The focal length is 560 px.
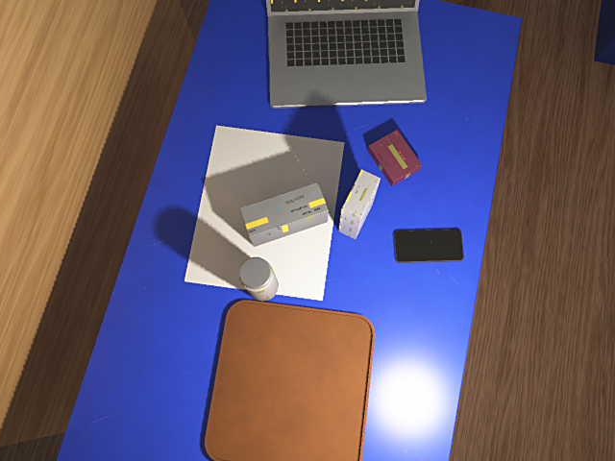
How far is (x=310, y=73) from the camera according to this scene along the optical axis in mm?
1234

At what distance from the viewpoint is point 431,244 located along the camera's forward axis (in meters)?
1.133

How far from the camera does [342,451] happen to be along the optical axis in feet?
3.417

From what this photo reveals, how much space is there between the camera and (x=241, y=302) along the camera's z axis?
1.109 metres

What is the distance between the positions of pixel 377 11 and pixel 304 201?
51.2 cm

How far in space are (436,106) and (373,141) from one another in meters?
0.166

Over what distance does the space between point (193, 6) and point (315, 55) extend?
1.168 m

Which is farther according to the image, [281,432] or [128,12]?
[128,12]

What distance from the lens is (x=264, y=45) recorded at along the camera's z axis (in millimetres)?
1268

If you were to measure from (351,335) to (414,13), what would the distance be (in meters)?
0.744

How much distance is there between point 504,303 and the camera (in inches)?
73.93

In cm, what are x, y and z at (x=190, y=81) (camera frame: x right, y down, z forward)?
(-25.9, -33.2, 124.8)

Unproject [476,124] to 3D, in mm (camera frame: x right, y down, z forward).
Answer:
(371, -233, 1208)

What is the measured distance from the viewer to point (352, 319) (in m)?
1.104

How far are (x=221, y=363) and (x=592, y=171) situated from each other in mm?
1583

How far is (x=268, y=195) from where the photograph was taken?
1175 mm

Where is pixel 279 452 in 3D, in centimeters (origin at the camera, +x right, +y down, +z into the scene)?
(-5.3, 41.6, 104.4)

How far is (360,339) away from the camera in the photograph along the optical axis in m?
1.093

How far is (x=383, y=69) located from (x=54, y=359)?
101.9 centimetres
